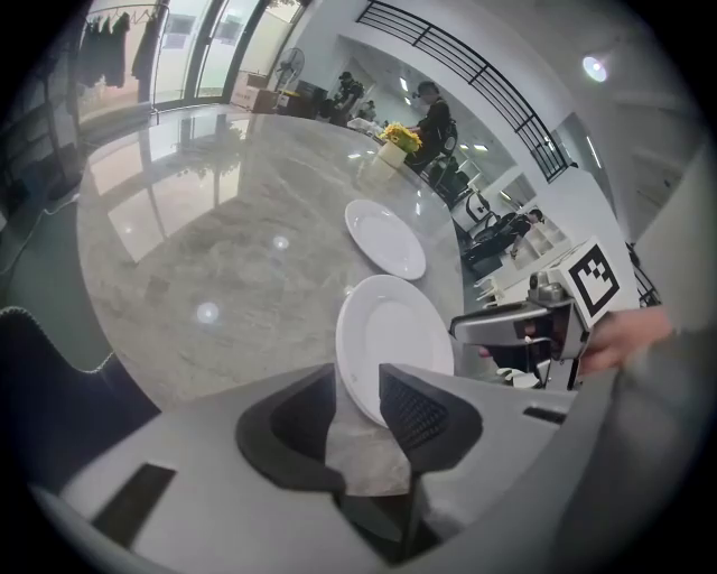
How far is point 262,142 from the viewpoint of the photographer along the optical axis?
235mm

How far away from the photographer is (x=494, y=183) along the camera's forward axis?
3150mm

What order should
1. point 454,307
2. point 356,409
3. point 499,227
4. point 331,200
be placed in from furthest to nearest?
point 499,227
point 454,307
point 331,200
point 356,409

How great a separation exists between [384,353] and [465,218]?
4.209 meters

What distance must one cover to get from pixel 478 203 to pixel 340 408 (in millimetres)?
4282

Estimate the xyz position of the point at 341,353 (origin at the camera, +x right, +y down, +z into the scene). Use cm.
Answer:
(-1.2, 5.9, 12.9)

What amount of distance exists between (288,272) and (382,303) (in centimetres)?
10.3

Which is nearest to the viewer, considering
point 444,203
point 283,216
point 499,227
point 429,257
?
point 283,216

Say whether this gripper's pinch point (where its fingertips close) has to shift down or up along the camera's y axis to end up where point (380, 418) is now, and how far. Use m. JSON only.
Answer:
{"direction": "down", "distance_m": 0.062}

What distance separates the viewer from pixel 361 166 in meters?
0.403

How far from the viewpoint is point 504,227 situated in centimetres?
238.2

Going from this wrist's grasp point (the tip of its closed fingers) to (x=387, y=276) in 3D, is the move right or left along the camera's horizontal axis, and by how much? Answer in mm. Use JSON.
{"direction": "right", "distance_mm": 28}

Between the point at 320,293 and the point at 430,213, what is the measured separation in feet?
1.726

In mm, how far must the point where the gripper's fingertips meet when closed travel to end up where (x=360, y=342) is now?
38

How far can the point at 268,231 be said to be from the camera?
0.156 metres

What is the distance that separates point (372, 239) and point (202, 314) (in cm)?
21.8

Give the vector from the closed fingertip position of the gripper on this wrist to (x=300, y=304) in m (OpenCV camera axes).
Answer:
(-0.055, -0.033, 0.030)

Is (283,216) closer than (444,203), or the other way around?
(283,216)

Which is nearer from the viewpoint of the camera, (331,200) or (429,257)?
(331,200)

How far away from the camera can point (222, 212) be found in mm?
137

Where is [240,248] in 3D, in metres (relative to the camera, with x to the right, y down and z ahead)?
(-0.103, -0.029, 0.132)

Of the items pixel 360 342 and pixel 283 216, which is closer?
pixel 360 342

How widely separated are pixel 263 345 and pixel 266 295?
4.0 cm

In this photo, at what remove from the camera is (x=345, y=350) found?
13.1 cm

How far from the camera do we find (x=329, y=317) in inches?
5.83

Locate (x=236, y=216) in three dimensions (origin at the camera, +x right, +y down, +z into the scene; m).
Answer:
(-0.120, -0.065, 0.144)

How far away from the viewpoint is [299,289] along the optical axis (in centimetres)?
14.6
